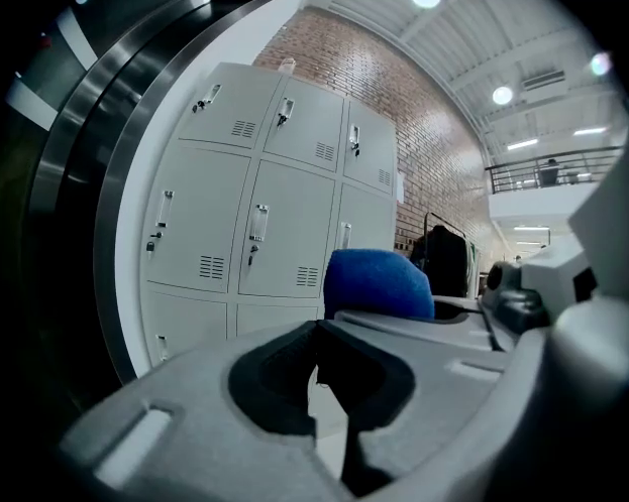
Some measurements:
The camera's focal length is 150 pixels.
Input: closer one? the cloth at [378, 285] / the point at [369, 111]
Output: the cloth at [378, 285]
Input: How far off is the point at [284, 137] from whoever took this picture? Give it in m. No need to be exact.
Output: ~0.44 meters
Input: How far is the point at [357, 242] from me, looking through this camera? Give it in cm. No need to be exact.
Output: ~54 centimeters
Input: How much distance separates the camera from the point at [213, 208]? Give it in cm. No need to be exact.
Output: ~38 centimeters
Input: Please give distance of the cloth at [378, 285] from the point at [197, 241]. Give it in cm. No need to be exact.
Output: ~46 centimeters
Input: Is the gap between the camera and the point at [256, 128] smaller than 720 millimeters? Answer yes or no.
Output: yes
